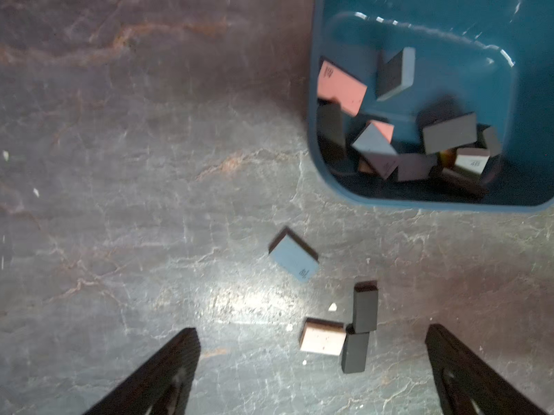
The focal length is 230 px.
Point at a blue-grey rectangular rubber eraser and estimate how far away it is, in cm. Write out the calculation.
Pixel: (288, 254)
Edge pixels: (277, 243), (312, 274)
Size in pixels = √((312 - 277)² + (274 - 243)²) = 47 px
Physical size ≈ 4.5 cm
Depth = focal length · physical size / size in pixels = 230 · 4.5 / 47 = 22.0 cm
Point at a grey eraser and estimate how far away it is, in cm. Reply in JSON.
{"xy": [396, 71], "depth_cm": 18.4}
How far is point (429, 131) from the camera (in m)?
0.21
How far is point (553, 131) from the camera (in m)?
0.22
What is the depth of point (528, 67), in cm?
23.2
